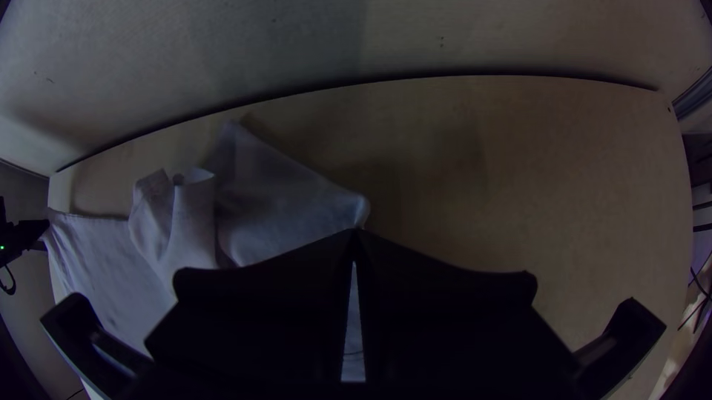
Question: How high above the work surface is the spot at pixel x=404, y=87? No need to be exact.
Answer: ~0 mm

